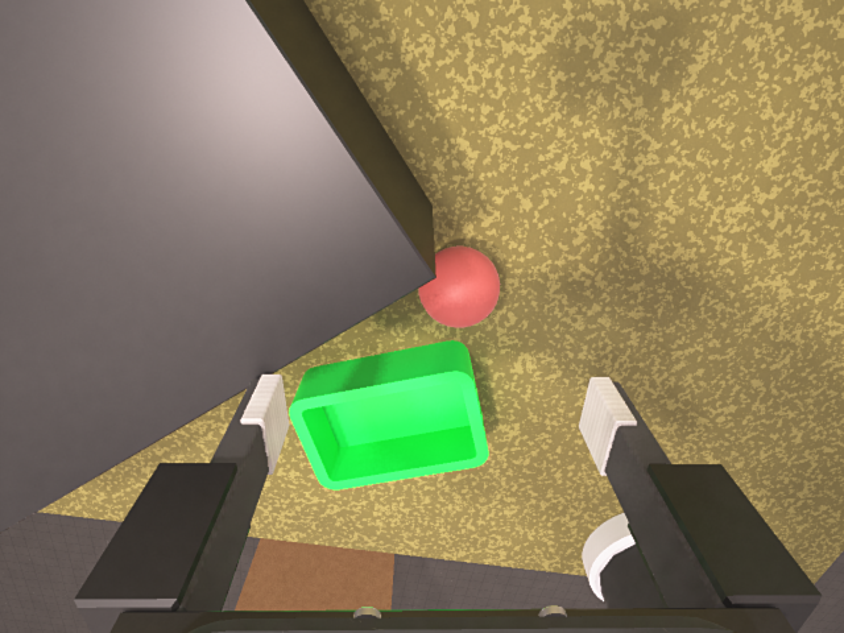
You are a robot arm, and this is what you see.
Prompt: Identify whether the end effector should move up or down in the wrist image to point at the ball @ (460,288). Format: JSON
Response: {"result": "up"}

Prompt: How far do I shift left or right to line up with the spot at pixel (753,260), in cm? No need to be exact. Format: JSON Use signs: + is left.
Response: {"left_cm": -17}

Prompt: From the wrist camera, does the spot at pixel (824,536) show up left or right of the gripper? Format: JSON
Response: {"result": "right"}

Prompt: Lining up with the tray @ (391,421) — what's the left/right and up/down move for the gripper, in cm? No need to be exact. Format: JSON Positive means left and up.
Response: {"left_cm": 2, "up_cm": -9}

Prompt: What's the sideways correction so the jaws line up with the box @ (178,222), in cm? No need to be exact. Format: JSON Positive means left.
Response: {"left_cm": 8}

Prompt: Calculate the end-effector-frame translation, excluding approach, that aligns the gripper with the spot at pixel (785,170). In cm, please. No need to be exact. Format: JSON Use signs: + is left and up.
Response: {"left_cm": -17, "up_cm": 6}

